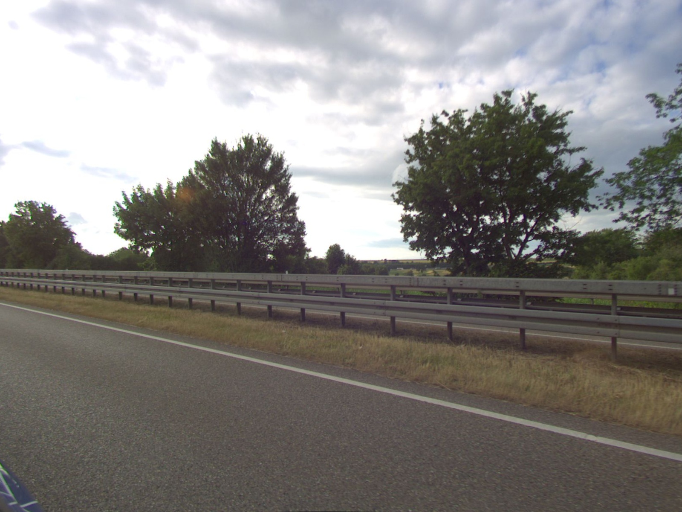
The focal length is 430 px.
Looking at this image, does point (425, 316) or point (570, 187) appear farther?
point (570, 187)

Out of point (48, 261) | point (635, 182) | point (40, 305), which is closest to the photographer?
point (40, 305)

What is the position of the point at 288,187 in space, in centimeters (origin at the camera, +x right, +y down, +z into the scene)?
(-407, -508, 3262)

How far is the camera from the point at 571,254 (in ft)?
66.5

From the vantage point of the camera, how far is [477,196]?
19.8 metres

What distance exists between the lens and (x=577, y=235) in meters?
21.3

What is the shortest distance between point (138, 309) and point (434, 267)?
14.6 metres

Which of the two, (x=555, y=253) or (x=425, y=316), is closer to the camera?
(x=425, y=316)

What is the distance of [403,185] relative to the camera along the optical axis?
1932 cm

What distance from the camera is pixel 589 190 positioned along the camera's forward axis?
1874 cm

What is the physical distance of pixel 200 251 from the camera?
3602 centimetres

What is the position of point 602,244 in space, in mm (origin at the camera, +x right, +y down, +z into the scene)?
(12447, -545, 20579)

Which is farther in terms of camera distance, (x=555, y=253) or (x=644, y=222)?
(x=555, y=253)

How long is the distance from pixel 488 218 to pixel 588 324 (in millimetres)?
18246

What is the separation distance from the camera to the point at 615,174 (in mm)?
18481

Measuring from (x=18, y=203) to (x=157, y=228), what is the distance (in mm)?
40584

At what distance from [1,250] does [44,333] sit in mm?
80786

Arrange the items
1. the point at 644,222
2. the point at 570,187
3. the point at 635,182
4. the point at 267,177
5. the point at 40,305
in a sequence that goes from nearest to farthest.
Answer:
the point at 40,305 → the point at 635,182 → the point at 644,222 → the point at 570,187 → the point at 267,177

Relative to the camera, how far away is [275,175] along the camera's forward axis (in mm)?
31803

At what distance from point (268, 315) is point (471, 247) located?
1376 cm

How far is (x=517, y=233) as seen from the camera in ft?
63.7

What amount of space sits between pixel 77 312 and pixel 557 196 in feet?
63.7

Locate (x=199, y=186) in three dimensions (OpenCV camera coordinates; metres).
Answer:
(-10.56, -5.06, 31.51)
